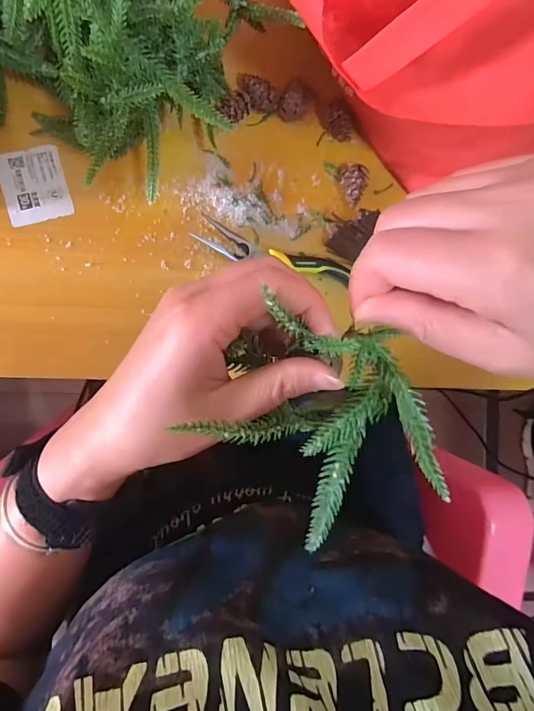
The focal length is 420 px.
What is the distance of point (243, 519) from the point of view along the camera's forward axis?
0.26 m

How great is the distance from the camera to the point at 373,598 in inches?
8.09

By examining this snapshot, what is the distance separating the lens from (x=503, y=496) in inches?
17.90

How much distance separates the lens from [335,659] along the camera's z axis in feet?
0.64

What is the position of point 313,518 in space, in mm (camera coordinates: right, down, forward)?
(22, 81, 225)

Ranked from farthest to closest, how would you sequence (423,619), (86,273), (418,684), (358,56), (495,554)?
(495,554) > (86,273) > (358,56) > (423,619) > (418,684)

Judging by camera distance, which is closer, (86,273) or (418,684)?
(418,684)

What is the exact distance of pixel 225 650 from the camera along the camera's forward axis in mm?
184

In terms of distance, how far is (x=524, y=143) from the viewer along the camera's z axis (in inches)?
12.75

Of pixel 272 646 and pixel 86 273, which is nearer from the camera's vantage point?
pixel 272 646

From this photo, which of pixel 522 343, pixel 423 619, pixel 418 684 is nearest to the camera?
pixel 522 343

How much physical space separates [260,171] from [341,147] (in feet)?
0.26

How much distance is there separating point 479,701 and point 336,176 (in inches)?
13.63

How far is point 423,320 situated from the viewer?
0.532 feet

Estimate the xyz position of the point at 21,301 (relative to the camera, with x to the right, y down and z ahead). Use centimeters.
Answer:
(-19.4, -4.4, 31.4)

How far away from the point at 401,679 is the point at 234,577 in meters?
0.08

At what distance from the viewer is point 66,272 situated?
0.32 m

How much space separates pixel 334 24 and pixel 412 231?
8.33 inches

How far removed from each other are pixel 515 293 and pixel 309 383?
3.18 inches

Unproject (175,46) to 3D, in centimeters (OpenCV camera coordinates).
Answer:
(-6.1, -20.6, 26.0)

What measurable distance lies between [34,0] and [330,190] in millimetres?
251

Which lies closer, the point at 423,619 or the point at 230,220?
the point at 423,619

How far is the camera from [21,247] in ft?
1.02
